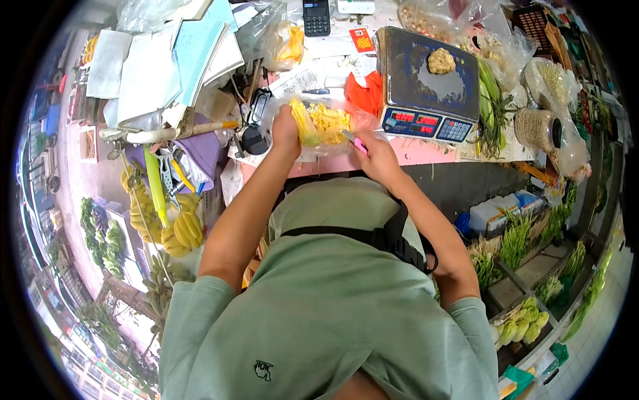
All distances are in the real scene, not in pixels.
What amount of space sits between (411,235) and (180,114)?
416mm

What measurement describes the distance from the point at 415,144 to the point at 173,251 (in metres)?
1.350

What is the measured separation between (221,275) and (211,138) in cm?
28.8

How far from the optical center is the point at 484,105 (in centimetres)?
50.4

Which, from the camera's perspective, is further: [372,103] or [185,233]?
[185,233]

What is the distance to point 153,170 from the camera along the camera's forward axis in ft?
1.132

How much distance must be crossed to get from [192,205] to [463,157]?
116.3cm

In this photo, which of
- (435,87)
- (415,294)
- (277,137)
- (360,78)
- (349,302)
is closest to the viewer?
(349,302)

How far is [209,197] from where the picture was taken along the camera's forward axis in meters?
1.042

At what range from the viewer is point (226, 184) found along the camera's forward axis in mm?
926

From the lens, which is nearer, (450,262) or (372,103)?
(450,262)

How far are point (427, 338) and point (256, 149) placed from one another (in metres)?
0.596

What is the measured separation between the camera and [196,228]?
2.877 ft

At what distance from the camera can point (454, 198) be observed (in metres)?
1.558

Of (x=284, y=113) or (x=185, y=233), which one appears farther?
(x=185, y=233)

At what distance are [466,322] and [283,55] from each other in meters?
0.666

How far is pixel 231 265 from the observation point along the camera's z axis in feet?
1.025

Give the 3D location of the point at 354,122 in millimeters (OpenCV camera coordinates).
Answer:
(72, -205, 504)

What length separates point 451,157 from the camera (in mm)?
628

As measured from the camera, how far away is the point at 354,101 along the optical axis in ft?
1.514

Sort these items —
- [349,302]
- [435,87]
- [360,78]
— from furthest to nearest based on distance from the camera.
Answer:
1. [360,78]
2. [435,87]
3. [349,302]

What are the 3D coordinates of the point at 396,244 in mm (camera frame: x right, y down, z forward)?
(97, 61, 270)

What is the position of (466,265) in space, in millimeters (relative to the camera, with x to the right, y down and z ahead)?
(264, 122, 307)
